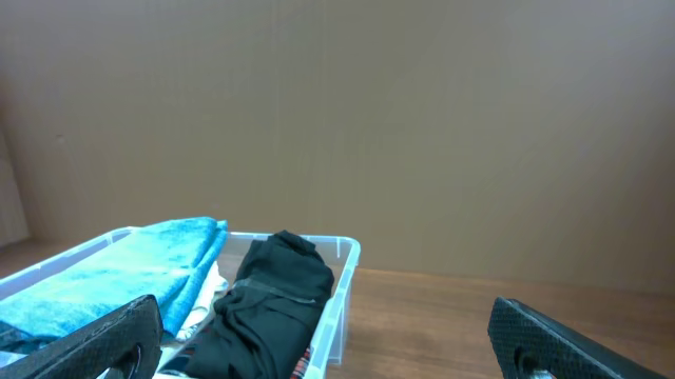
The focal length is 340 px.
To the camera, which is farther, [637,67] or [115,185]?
[115,185]

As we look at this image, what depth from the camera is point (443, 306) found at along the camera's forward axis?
52.9 centimetres

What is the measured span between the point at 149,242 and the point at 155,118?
1.119 feet

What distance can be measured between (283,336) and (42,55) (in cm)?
84.1

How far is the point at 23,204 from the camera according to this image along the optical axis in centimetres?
87.5

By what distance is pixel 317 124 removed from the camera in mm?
617

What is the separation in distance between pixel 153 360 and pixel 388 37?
556 mm

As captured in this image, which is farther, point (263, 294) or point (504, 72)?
point (504, 72)

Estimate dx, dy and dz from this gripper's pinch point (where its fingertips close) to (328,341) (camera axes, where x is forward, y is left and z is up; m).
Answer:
(0.170, 0.004, -0.085)

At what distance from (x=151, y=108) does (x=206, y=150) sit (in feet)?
0.477

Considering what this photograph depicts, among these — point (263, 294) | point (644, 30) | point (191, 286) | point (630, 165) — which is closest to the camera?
point (263, 294)

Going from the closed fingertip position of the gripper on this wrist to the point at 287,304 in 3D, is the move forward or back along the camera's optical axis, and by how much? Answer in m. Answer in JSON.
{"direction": "forward", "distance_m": 0.261}

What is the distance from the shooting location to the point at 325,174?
2.090ft

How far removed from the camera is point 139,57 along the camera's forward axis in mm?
677

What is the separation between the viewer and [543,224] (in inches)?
22.01

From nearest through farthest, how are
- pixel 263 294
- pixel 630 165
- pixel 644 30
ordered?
pixel 263 294, pixel 644 30, pixel 630 165

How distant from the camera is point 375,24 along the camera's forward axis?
54.6 cm

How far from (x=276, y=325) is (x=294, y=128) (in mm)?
393

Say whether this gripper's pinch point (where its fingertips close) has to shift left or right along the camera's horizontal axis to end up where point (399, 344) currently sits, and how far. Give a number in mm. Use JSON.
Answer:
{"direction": "right", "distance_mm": 86}

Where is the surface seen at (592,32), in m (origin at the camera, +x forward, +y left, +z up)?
(0.473, -0.360, 0.219)

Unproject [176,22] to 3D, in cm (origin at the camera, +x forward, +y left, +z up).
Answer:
(63.8, 29.6, 31.2)

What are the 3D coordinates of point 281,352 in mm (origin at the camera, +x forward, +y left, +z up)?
(295, 46, -142)

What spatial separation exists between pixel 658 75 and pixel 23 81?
1193 millimetres

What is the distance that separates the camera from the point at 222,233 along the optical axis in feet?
1.552

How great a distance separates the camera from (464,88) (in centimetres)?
53.8

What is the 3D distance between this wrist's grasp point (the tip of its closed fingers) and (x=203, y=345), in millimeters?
280
